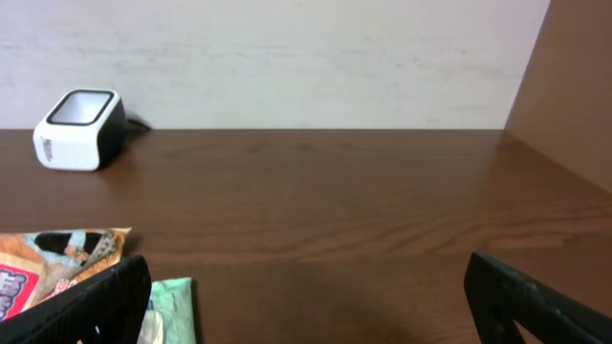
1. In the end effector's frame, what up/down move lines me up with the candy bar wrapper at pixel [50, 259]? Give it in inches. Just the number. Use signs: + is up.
-4.0
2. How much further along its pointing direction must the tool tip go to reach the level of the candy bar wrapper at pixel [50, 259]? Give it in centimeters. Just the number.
12.8
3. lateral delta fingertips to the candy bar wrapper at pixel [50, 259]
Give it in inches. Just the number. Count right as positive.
-8.3
